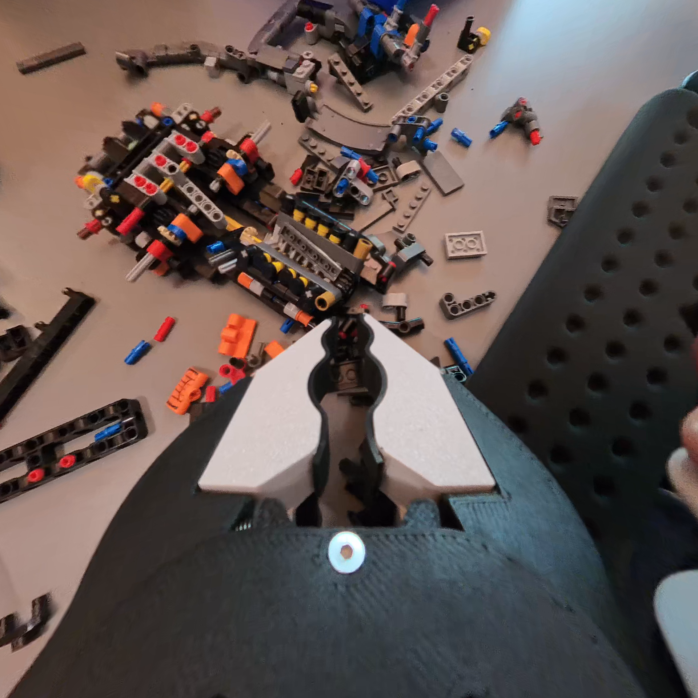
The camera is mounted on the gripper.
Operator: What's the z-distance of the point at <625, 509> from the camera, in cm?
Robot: Approx. 13.6 cm.
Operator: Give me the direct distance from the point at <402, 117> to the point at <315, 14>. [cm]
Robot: Approx. 11.3 cm.
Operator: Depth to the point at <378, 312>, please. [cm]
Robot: Approx. 17.9 cm.
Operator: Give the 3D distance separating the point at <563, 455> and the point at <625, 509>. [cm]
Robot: Approx. 3.3 cm.
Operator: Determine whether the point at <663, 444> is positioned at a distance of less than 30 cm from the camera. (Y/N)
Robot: Y.
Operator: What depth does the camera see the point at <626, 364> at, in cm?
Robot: Approx. 15.1 cm.
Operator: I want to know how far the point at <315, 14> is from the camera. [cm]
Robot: Approx. 21.4 cm.
